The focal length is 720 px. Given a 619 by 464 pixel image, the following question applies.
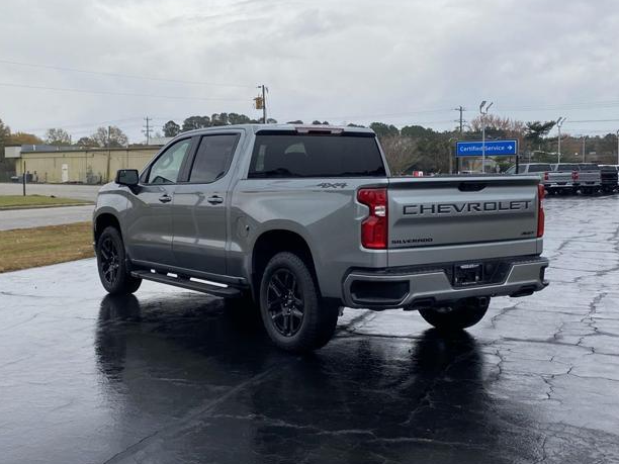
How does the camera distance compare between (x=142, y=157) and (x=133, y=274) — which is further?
(x=142, y=157)

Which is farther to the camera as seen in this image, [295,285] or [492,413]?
[295,285]

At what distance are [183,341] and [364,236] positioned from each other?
2494mm

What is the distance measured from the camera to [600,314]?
26.6ft

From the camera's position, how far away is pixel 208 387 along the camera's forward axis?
551 centimetres

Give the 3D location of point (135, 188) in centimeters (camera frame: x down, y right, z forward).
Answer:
(-52, -209, 860)

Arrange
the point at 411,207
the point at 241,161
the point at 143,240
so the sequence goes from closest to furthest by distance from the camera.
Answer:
the point at 411,207 → the point at 241,161 → the point at 143,240

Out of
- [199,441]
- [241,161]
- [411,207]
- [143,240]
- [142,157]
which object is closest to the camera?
[199,441]

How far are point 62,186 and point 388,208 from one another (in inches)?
2796

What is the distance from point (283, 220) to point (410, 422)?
218cm

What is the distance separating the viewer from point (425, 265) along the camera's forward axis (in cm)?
563

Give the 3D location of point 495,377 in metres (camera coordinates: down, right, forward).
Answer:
(1.15, 1.47, 5.70)

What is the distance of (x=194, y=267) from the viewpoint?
298 inches

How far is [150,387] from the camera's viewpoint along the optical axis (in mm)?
5532

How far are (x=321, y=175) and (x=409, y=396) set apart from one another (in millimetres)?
2745

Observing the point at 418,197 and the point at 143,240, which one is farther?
the point at 143,240

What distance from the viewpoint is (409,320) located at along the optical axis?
786 centimetres

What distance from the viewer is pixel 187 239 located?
25.0ft

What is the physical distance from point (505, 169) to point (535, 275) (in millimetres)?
52593

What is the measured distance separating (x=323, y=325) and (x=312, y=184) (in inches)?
46.7

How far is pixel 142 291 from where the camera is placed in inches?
389

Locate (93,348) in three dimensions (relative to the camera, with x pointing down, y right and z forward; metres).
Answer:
(1.10, -2.04, 6.78)

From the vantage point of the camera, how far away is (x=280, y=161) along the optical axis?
7.13 m
